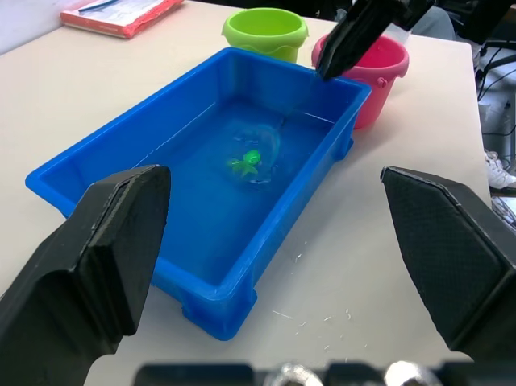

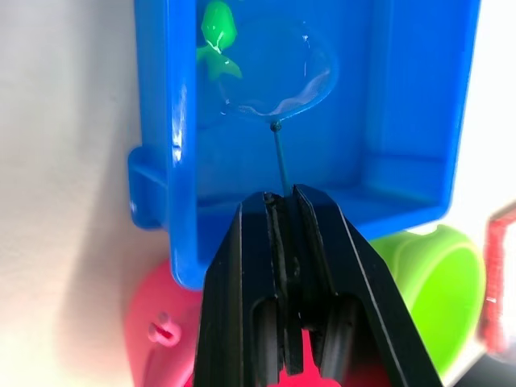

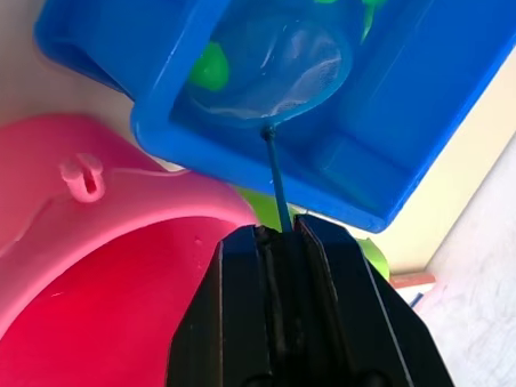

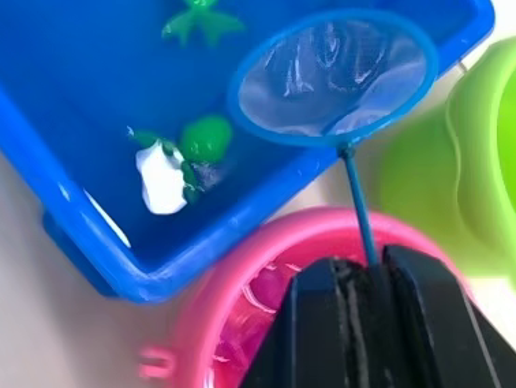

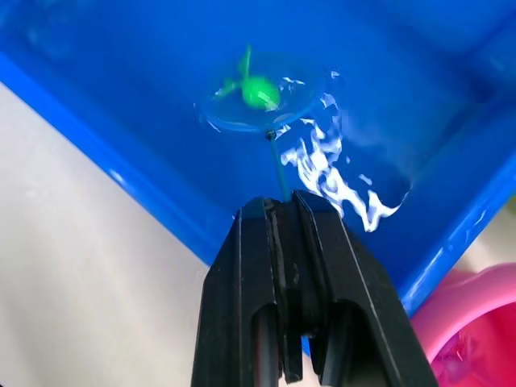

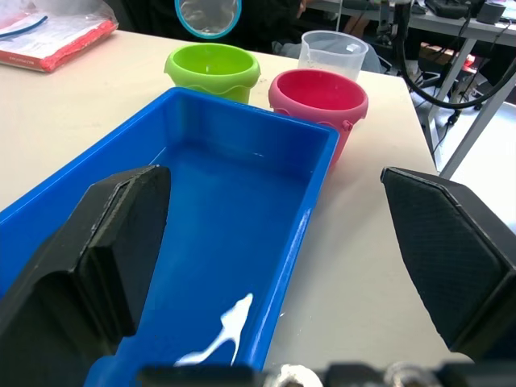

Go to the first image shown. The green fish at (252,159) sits 313 millimeters from the camera.
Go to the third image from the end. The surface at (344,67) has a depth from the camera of 201 millimeters.
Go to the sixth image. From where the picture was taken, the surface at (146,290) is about 76 millimeters away.
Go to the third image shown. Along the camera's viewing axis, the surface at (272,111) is 164 millimeters out.
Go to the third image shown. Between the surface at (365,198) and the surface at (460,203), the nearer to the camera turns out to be the surface at (365,198).
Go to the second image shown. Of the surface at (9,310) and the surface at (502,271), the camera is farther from the surface at (502,271).
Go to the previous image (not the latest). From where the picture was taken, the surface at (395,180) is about 174 millimeters away.
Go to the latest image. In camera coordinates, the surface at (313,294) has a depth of 233 millimeters.
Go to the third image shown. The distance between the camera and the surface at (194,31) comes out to 106 millimeters.
